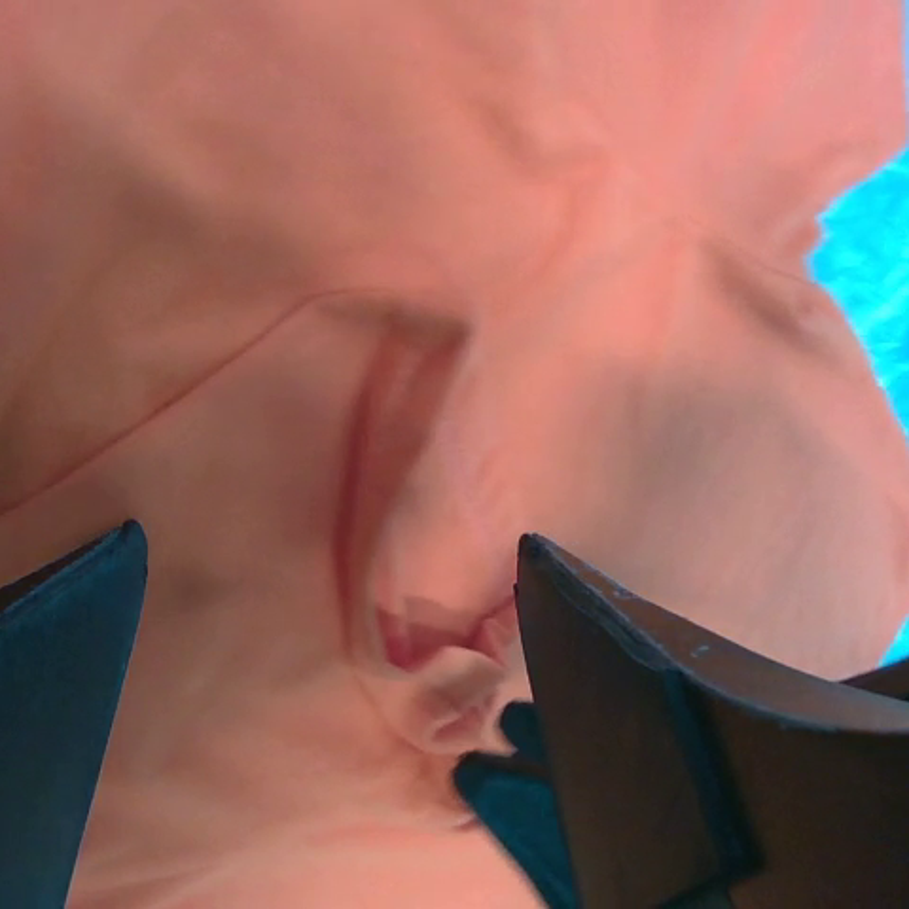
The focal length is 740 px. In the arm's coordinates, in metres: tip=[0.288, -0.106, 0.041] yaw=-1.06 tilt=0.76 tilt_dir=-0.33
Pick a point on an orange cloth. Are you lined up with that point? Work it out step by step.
Orange cloth: pixel (341, 292)
Going straight down, the gripper lands at: (259, 494)
Error right in the image ≈ 0.021 m
Error up in the image ≈ 0.044 m
Image right, in the arm's axes = (cos(yaw), sin(yaw)) = (cos(-1.06), sin(-1.06)) = (0.489, -0.872)
Image up, in the arm's axes = (-sin(yaw), cos(yaw)) = (0.872, 0.489)
Move = error right * image right + error up * image up = 0.021 * (0.489, -0.872) + 0.044 * (0.872, 0.489) = (0.049, 0.003) m
New position = tip + move = (0.288, -0.106) + (0.049, 0.003) = (0.337, -0.103) m
Distance to move = sqrt(0.049^2 + 0.003^2) = 0.049 m
Lined up (within 0.02 m)? 0.049 >= 0.02, so no
